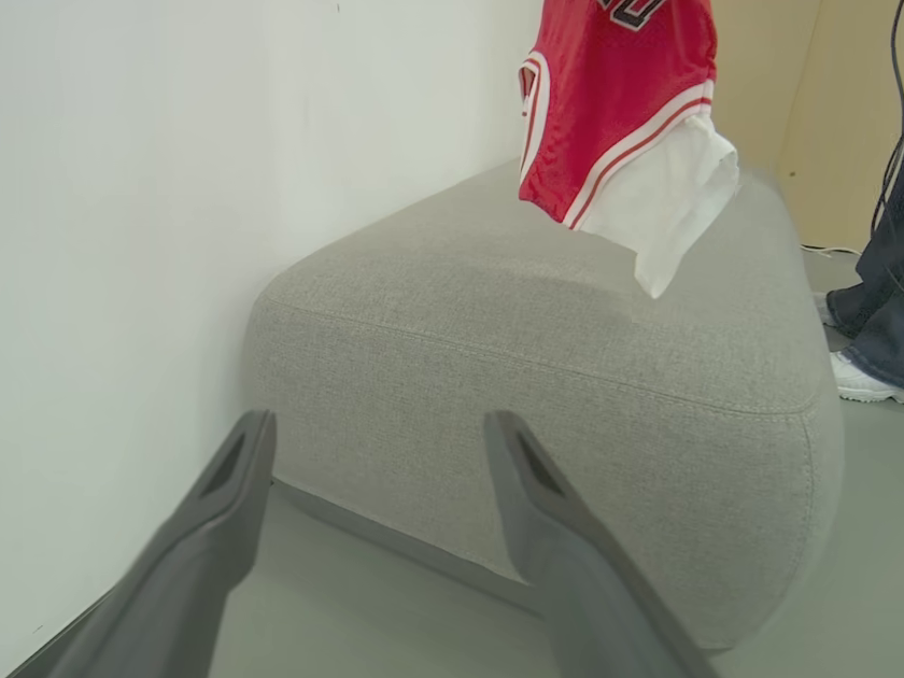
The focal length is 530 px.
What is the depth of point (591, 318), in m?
0.428
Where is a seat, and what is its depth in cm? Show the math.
Location: (564, 335)
Opposite edges: (266, 288), (842, 444)
Size in pixels = √((842 − 266)² + (444 − 288)²) = 597 px
Physical size ≈ 51.5 cm
Depth = focal length × physical size / size in pixels = 530 × 51.5 / 597 = 45.7 cm
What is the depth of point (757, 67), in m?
1.456
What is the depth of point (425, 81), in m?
0.803
